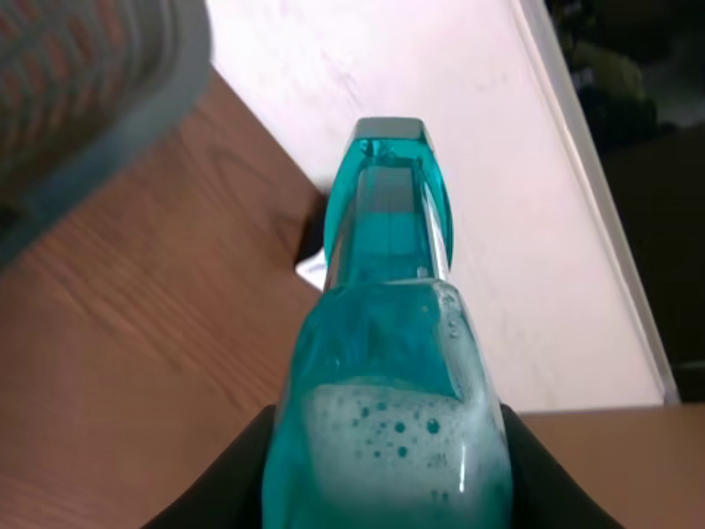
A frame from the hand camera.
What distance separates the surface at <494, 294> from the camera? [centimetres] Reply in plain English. From the lens, the surface at <494, 294> is about 85.5 centimetres away.
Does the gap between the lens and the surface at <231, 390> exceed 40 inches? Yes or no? No
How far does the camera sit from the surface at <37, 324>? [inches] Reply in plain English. In this image, the depth of the surface at <37, 324> is roughly 15.9 inches.
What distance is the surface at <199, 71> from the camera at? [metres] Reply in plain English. Seen from the camera, the surface at <199, 71> lies at a depth of 0.232 metres.
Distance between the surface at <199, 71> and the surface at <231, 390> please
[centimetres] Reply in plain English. The distance separating the surface at <199, 71> and the surface at <231, 390> is roughly 39.6 centimetres.
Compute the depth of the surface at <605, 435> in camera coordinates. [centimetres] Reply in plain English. The surface at <605, 435> sits 105.0 centimetres from the camera.
